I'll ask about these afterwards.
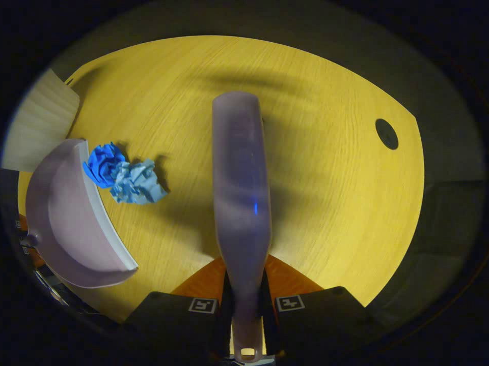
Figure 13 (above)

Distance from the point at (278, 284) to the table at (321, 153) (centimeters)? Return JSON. {"answer_cm": 14}
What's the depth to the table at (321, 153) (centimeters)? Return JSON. {"answer_cm": 15}
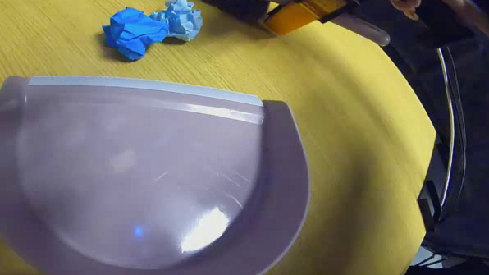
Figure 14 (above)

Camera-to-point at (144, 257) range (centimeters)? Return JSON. {"answer_cm": 12}
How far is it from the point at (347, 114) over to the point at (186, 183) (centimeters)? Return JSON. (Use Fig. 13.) {"answer_cm": 22}
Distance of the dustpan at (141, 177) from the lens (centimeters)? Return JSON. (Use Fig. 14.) {"answer_cm": 15}
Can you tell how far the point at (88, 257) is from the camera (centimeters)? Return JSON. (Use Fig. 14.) {"answer_cm": 11}
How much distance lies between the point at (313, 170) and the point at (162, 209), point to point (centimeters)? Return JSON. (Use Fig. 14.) {"answer_cm": 15}
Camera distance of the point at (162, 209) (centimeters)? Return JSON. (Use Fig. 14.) {"answer_cm": 14}
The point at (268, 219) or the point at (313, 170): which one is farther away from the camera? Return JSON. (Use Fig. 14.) {"answer": "point at (313, 170)"}
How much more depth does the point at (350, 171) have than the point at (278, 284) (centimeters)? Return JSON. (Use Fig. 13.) {"answer_cm": 7}
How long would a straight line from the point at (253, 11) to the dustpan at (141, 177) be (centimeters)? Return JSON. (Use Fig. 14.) {"answer_cm": 26}
